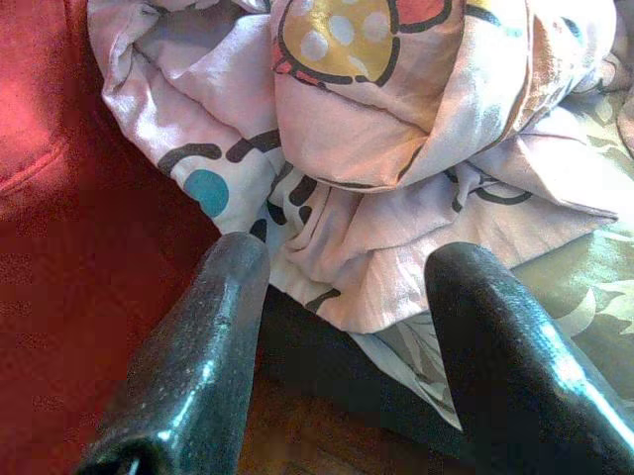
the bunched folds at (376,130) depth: 18.8cm
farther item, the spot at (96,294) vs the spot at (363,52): the spot at (96,294)
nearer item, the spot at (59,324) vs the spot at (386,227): the spot at (386,227)
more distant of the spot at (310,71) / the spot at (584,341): the spot at (584,341)
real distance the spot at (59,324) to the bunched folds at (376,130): 24.0cm
